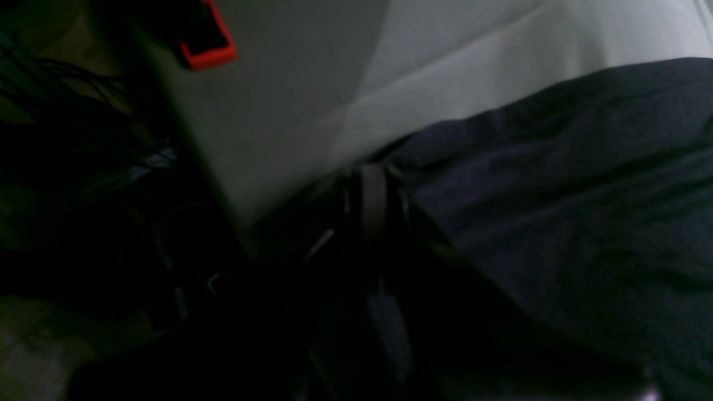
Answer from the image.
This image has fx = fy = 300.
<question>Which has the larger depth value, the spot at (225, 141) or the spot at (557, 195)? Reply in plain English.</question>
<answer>Between the spot at (225, 141) and the spot at (557, 195), the object deeper in the scene is the spot at (557, 195).</answer>
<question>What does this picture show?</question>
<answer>A dark gripper reaches in over a dark cloth lying on a pale tabletop, with a red and black object near the table's edge and a dim, cluttered area with cables off to the left.</answer>
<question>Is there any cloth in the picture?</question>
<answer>Yes, a dark cloth is spread over a pale surface.</answer>
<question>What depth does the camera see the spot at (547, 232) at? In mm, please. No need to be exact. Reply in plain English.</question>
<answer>The spot at (547, 232) sits 217 mm from the camera.</answer>
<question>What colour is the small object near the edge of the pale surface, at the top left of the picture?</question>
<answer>Red and black</answer>
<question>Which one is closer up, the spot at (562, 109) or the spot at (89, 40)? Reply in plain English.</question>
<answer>The nearer to the camera, of the spot at (562, 109) and the spot at (89, 40), is the spot at (562, 109).</answer>
